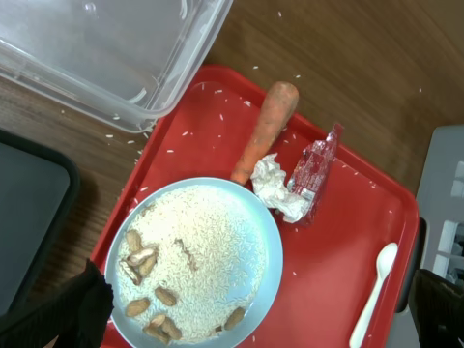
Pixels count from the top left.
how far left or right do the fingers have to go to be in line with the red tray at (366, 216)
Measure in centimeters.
right: 15.2
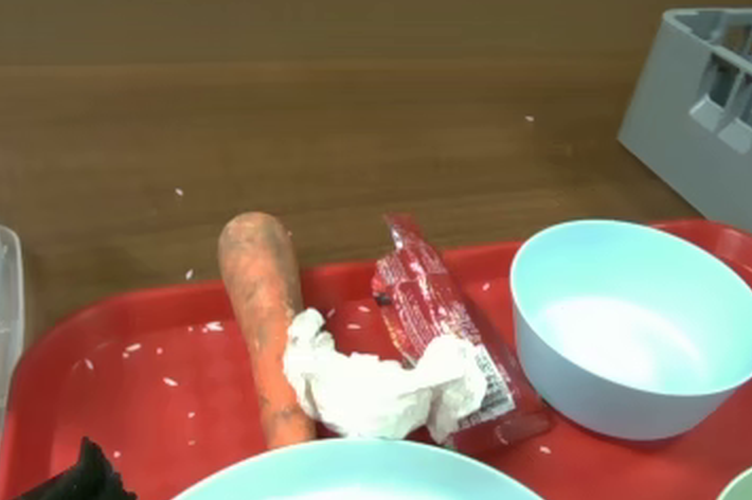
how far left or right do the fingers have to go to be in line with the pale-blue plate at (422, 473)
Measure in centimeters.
left: 1.5
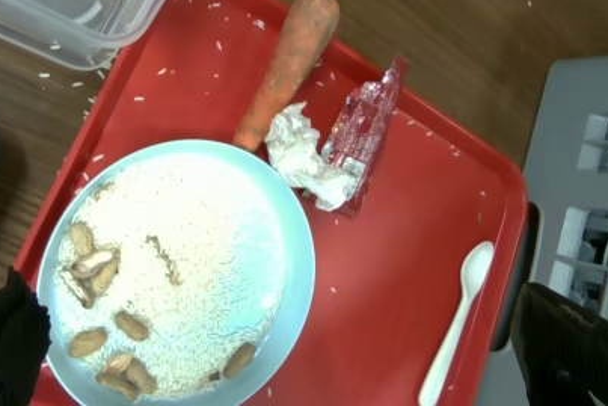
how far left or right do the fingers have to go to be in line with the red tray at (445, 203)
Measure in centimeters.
right: 15.2
